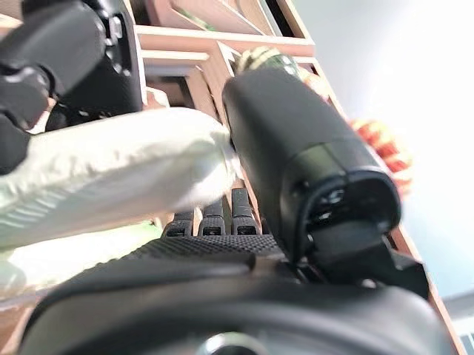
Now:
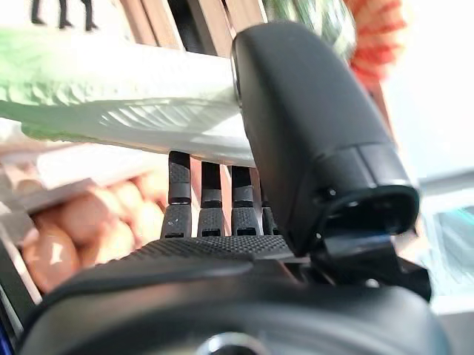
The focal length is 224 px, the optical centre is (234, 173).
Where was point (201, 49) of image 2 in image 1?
hidden
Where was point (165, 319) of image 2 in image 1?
on the gripper
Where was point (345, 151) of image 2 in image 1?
moved
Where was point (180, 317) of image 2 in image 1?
on the gripper
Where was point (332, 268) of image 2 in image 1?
on the gripper
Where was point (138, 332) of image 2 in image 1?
on the gripper
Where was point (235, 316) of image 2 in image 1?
on the gripper
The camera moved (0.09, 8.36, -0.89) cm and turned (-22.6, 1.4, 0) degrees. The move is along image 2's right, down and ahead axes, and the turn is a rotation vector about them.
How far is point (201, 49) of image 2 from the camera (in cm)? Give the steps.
In image 1: hidden, so can't triangulate
Depth by eye: about 47.7 cm
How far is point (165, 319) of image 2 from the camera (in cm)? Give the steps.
In image 1: it moves with the camera, so can't triangulate
Depth by eye: about 4.4 cm
